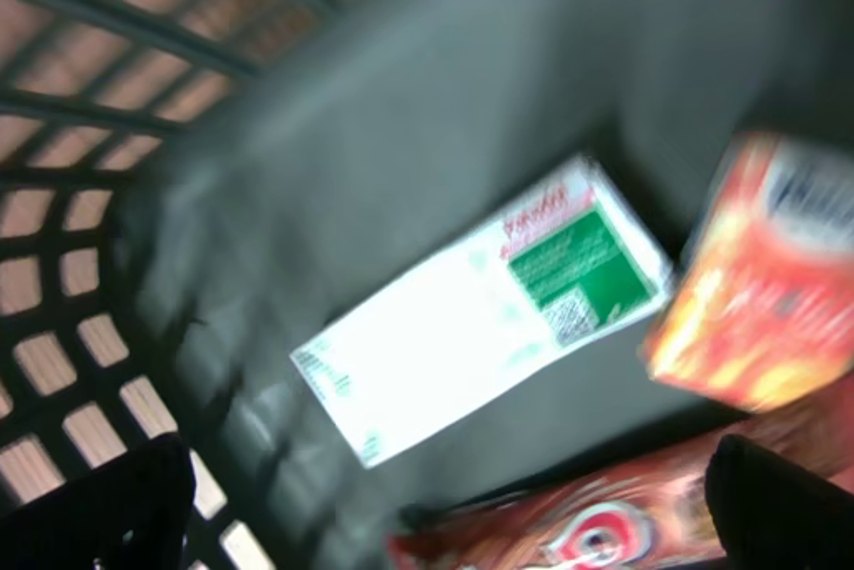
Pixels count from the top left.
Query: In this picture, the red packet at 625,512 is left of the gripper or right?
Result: To line up with the red packet at 625,512, the gripper must shift right.
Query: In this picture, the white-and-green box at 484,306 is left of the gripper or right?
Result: To line up with the white-and-green box at 484,306, the gripper must shift right.
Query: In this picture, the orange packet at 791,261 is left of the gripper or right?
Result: To line up with the orange packet at 791,261, the gripper must shift right.
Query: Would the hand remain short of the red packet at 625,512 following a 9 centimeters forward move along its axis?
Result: No
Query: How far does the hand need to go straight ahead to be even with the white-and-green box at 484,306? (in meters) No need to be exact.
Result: Moving straight along its axis, the tool tip reaches the level of the white-and-green box at 484,306 after 0.08 meters.
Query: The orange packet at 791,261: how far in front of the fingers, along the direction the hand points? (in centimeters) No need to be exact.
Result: Counting only the direction the gripper points, the orange packet at 791,261 is ahead of the jaw tips by 6 centimeters.
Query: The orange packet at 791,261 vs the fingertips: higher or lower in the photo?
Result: In the photo, the orange packet at 791,261 appears higher than the fingertips.
